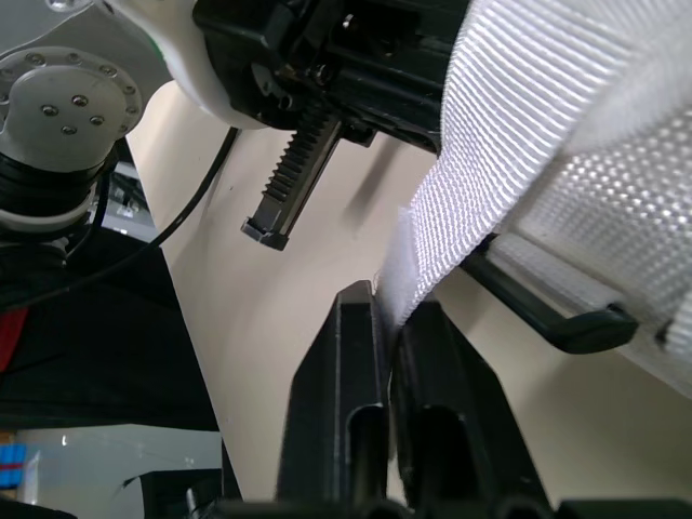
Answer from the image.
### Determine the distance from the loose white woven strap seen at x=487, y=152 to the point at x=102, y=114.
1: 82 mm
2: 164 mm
2

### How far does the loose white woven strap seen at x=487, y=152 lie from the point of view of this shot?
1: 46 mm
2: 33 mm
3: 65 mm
3

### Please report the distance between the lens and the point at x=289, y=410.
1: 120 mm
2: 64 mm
2

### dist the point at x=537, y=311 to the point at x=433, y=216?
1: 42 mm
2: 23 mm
2

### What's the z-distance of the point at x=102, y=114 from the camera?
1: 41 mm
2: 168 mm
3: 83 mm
2

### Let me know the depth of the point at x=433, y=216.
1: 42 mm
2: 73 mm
2

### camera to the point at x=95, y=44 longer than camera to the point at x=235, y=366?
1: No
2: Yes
1

